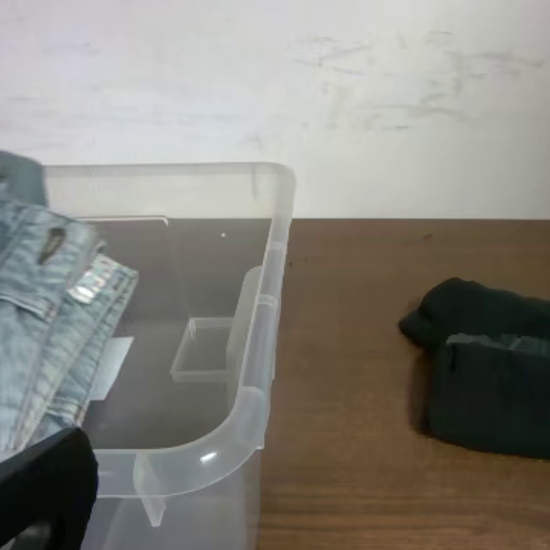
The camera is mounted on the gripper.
how far ahead along the gripper direction is the dark garment @ (465, 307)
I need it in meters. Tell me briefly. Roughly 0.271 m ahead of the tips.
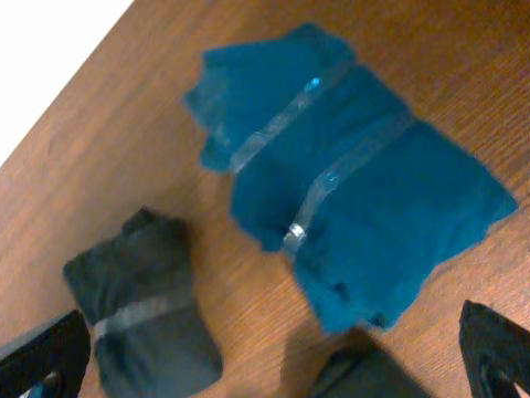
how far ahead along the gripper direction is the dark garment @ (159, 360)
I need it in meters. Tell me briefly. Roughly 0.131 m ahead of the tips.
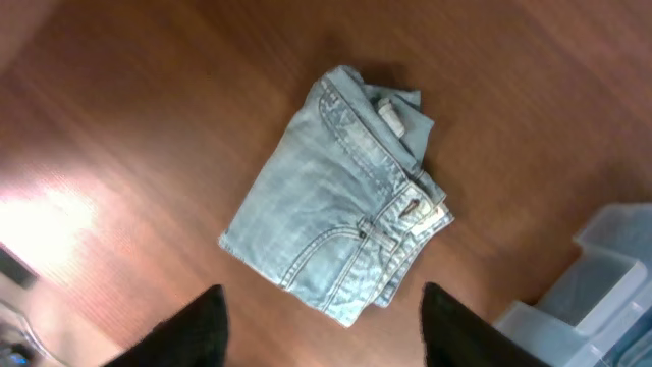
how far ahead along the gripper direction is the garment @ (342, 213)
I need it in meters. Tell me briefly. Roughly 0.248 m ahead of the tips.
